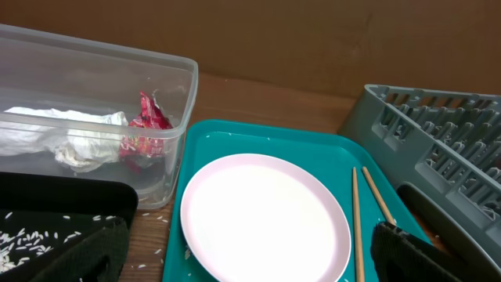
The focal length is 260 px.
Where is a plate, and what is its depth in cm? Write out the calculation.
Pixel: (264, 225)
Edge pixels: (181, 217), (345, 217)
Size in pixels = 345 − 181 = 164 px
Real size ≈ 18.4 cm
Distance = focal length × real size / size in pixels = 260 × 18.4 / 164 = 29.2 cm
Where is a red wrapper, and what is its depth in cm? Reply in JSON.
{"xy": [139, 147], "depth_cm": 22.7}
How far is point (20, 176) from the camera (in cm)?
22.0
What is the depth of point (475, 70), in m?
0.644
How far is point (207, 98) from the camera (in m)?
0.500
